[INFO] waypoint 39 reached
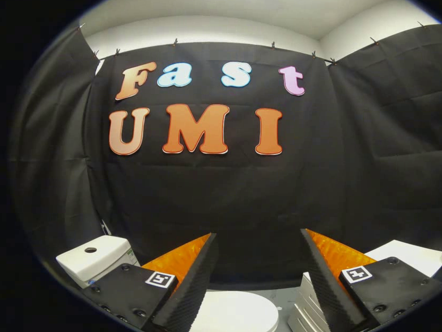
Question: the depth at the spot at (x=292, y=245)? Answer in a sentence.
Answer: The spot at (x=292, y=245) has a depth from the camera of 102.3 cm.

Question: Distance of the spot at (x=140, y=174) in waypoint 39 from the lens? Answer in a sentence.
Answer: Measured from the camera, the spot at (x=140, y=174) in waypoint 39 is 106.5 cm away.

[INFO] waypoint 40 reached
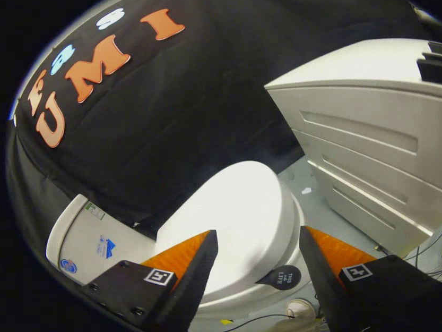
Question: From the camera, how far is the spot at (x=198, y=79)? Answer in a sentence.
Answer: From where the picture was taken, the spot at (x=198, y=79) is about 56.6 cm away.

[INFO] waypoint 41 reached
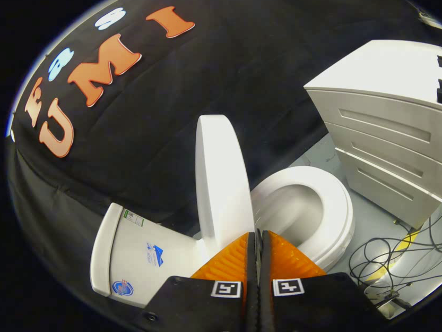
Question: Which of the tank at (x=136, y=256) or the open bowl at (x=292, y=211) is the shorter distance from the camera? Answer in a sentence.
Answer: Of the tank at (x=136, y=256) and the open bowl at (x=292, y=211), nearest the camera position is the tank.

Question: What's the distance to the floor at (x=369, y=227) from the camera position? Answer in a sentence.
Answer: The floor at (x=369, y=227) has a depth from the camera of 50.8 cm.

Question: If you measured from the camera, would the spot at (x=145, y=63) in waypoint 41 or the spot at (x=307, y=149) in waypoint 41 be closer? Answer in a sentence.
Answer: In the comparison between the spot at (x=145, y=63) in waypoint 41 and the spot at (x=307, y=149) in waypoint 41, the closer to the camera is the spot at (x=145, y=63) in waypoint 41.

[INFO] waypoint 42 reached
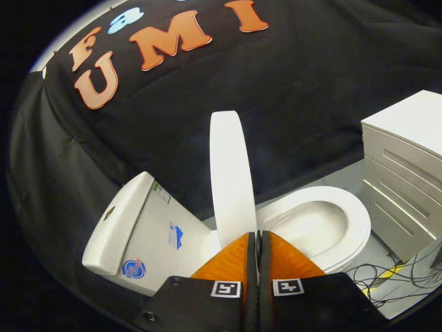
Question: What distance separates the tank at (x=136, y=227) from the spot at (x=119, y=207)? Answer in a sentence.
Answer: As the crow flies, the tank at (x=136, y=227) to the spot at (x=119, y=207) is 6.8 cm.

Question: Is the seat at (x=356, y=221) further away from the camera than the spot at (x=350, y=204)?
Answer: No

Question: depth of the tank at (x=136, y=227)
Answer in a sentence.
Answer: From where the picture was taken, the tank at (x=136, y=227) is about 35.1 cm away.

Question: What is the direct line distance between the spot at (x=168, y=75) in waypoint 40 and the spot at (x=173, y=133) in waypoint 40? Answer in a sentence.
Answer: A straight line from the spot at (x=168, y=75) in waypoint 40 to the spot at (x=173, y=133) in waypoint 40 would be 25.8 cm long.

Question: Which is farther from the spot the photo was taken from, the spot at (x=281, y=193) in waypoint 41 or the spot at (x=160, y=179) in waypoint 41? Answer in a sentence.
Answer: Ranking the spot at (x=281, y=193) in waypoint 41 and the spot at (x=160, y=179) in waypoint 41 by depth, the farther comes out as the spot at (x=160, y=179) in waypoint 41.

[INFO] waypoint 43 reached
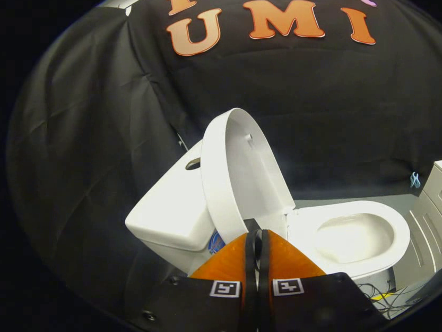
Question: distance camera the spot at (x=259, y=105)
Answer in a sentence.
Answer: The camera is separated from the spot at (x=259, y=105) by 90.6 cm.

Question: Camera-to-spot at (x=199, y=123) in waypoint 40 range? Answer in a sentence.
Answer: The z-distance from the camera to the spot at (x=199, y=123) in waypoint 40 is 64.2 cm.

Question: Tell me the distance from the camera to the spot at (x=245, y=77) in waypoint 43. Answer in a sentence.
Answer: The camera is separated from the spot at (x=245, y=77) in waypoint 43 by 82.7 cm.

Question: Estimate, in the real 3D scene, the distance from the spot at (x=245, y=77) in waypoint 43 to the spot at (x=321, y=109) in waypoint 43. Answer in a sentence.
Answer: Between the spot at (x=245, y=77) in waypoint 43 and the spot at (x=321, y=109) in waypoint 43, the distance is 46.7 cm.

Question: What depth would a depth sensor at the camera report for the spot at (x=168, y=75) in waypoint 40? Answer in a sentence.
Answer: The spot at (x=168, y=75) in waypoint 40 appears at a camera distance of 54.2 cm.

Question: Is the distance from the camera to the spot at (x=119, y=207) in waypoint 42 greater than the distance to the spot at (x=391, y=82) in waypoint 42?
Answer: No

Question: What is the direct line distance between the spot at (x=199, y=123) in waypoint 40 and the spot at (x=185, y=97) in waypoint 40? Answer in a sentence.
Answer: The real-world distance between the spot at (x=199, y=123) in waypoint 40 and the spot at (x=185, y=97) in waypoint 40 is approximately 12.8 cm.

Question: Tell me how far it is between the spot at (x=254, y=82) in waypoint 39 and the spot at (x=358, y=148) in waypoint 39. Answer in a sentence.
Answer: The spot at (x=254, y=82) in waypoint 39 and the spot at (x=358, y=148) in waypoint 39 sit about 102.6 cm from each other.

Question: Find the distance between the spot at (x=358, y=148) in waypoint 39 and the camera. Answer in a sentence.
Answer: The camera's distance to the spot at (x=358, y=148) in waypoint 39 comes out to 104.9 cm.

